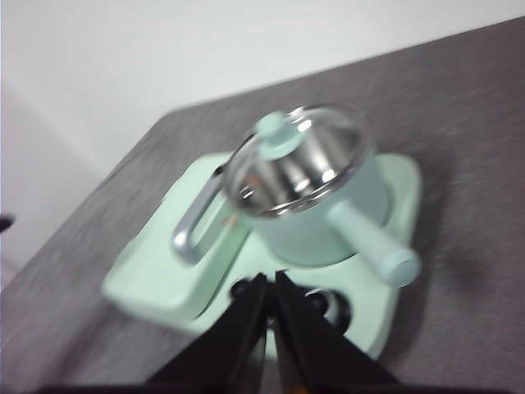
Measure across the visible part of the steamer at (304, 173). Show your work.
Physical size ≈ 16.8 cm
Endpoints: (295, 264), (312, 106)
Size in the image = √((312 - 295)² + (264 - 106)²) = 159 px
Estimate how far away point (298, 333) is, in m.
0.083
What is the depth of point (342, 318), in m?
0.313
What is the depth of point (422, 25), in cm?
67.1
